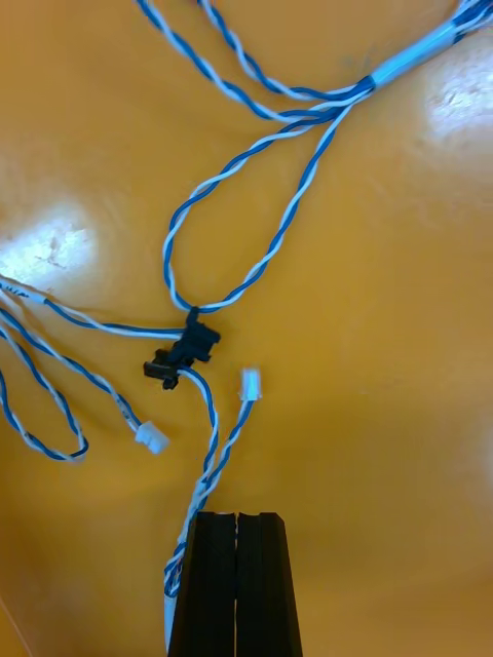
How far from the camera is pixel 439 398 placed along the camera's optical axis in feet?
0.376

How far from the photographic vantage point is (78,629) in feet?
0.450

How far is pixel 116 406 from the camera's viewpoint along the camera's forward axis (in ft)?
0.384

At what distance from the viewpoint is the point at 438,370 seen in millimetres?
113

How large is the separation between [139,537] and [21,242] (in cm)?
9.5

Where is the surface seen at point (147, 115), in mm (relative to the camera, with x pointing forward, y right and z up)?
(99, -22, 52)

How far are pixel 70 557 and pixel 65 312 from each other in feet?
0.267

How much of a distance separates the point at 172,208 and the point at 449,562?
136mm

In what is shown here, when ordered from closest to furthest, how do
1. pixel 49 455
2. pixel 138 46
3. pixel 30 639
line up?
pixel 138 46
pixel 49 455
pixel 30 639

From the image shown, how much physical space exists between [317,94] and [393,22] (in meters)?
0.023

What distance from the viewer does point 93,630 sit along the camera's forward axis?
0.137m

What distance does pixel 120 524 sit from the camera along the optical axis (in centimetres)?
12.7

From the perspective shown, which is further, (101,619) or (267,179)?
(101,619)

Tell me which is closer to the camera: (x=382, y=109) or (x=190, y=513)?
(x=382, y=109)

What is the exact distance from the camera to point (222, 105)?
0.322ft

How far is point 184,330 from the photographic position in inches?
4.25

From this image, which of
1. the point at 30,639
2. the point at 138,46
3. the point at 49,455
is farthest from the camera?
the point at 30,639

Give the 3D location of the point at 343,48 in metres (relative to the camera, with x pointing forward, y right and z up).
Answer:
(0.095, 0.025, 0.066)

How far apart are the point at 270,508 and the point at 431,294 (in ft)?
0.258

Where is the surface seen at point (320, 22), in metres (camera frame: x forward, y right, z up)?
(0.094, 0.019, 0.072)

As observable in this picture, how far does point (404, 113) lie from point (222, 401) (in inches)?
3.47

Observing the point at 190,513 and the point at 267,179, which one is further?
the point at 190,513

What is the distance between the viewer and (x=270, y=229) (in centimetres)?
10.5
